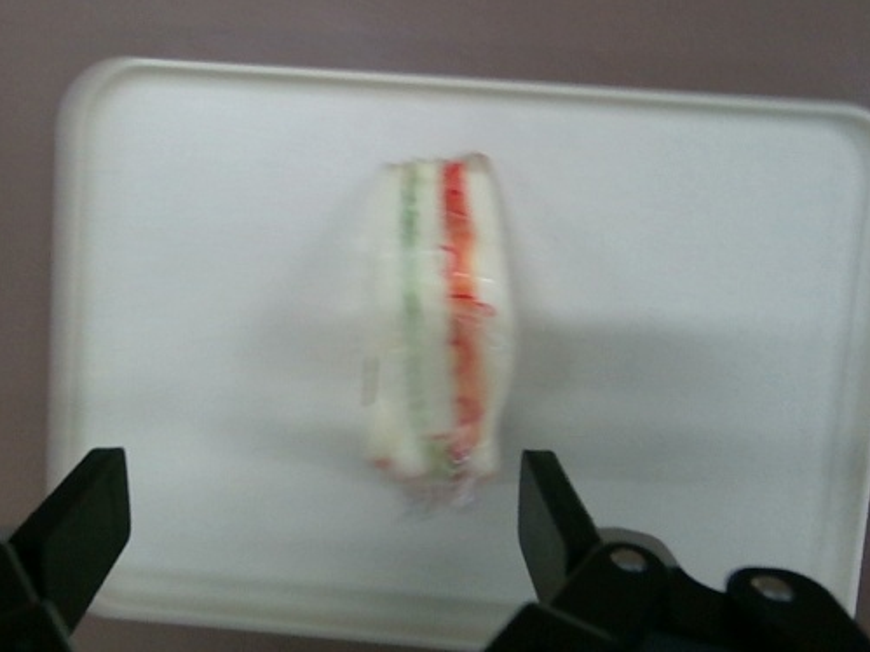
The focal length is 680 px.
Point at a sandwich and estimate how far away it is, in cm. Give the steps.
Position in the image: (436, 328)
Edge pixels: (365, 328), (515, 325)
Size in pixels = sqrt((515 - 365)^2 + (328 - 325)^2) = 150 px
Actual size ≈ 6.8 cm
Distance from the camera = focal length * actual size / size in pixels = 680 * 6.8 / 150 = 30.8 cm
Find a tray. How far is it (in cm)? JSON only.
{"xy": [220, 253], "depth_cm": 31.5}
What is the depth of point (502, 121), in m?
0.30
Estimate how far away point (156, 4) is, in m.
0.31
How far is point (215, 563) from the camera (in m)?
0.33
